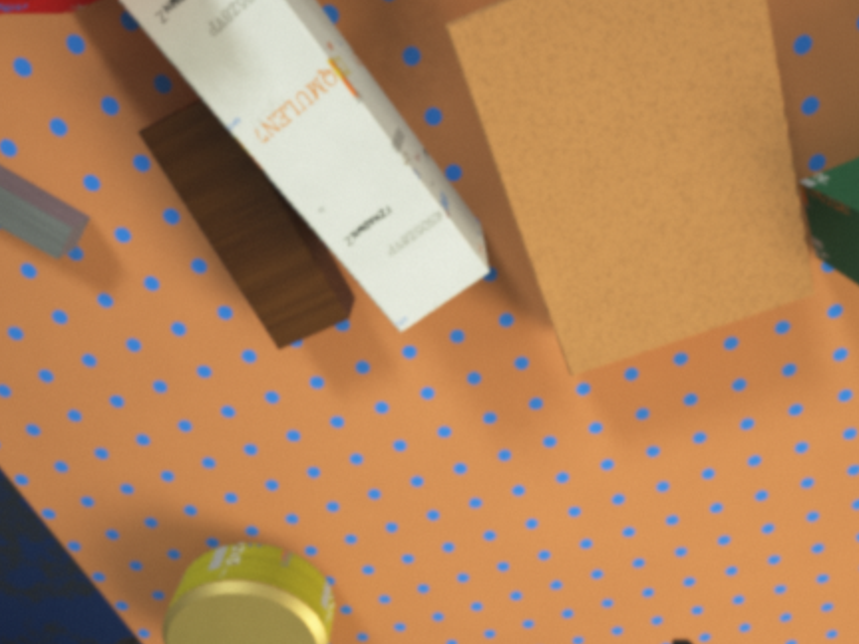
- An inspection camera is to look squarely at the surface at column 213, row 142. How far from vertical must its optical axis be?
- ~0°
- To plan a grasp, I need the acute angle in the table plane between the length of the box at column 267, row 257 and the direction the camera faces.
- ~28°
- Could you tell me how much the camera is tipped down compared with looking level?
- ~66°
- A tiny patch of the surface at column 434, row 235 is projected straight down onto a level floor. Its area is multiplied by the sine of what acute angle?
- ~90°
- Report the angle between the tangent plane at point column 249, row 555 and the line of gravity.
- ~0°
